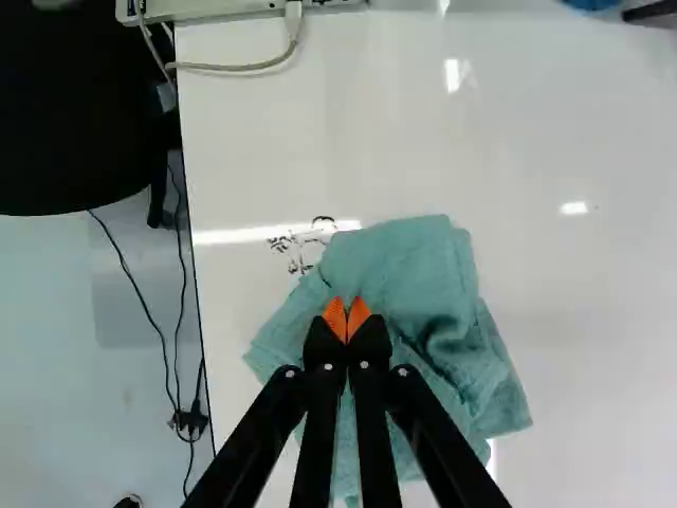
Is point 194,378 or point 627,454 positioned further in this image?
point 194,378

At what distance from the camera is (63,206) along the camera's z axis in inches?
20.72

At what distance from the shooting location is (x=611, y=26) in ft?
0.736

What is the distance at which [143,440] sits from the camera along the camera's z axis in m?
0.992

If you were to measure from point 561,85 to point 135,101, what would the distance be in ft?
2.203

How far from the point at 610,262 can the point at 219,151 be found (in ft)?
1.190

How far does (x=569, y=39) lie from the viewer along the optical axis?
224mm

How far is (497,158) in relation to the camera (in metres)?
0.223

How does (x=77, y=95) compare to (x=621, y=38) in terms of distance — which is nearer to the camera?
(x=621, y=38)

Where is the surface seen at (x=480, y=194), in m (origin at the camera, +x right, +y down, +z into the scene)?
(0.117, -0.061, 0.222)

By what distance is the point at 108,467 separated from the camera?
3.252 ft

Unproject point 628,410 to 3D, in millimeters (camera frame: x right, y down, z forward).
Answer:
(259, 136, 222)

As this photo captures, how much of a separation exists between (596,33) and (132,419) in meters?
1.587

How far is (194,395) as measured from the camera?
0.993m

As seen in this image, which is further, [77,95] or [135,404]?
[135,404]

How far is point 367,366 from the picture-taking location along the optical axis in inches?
4.99

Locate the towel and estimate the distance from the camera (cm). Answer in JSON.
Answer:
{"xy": [407, 265], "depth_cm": 20.0}

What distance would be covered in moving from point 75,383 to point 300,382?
4.799 feet
